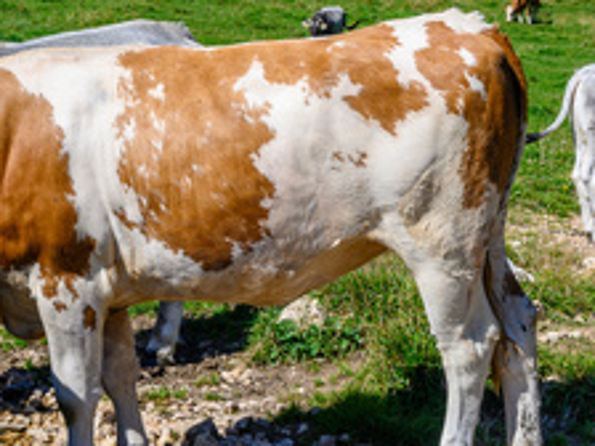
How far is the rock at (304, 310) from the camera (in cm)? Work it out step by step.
Edges: (277, 317), (326, 317)
True size ≈ 35.5 cm
Size in the image = 326 - 277 = 49 px
Focal length ≈ 1110 px
Distance = focal length · true size / size in the image = 1110 · 35.5 / 49 = 804.2 cm
